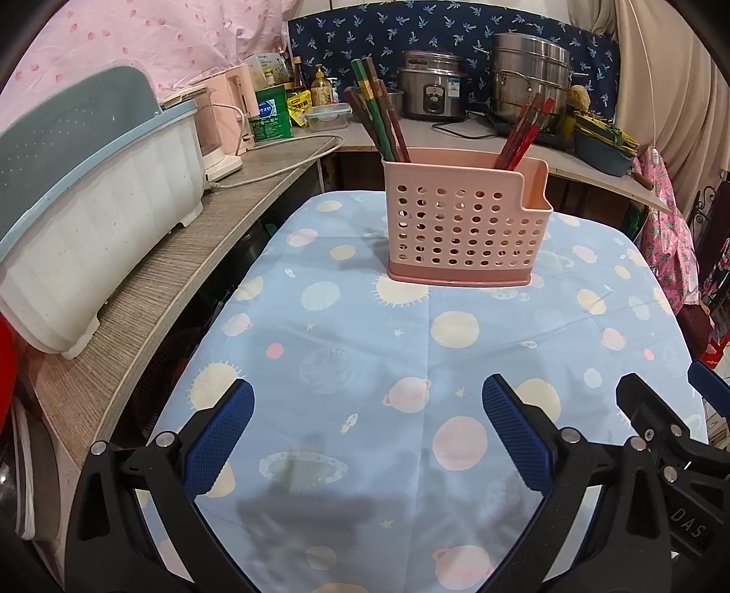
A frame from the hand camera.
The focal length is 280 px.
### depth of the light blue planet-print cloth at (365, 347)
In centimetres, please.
Its depth is about 27.6 cm.

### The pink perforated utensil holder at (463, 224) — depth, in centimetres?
I'd say 26.8 cm.

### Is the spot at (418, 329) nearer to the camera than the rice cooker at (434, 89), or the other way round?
The spot at (418, 329) is closer.

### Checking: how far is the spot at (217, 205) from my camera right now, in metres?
Maybe 0.406 m.

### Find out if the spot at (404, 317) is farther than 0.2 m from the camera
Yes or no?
Yes.

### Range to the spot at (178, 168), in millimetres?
295 mm.

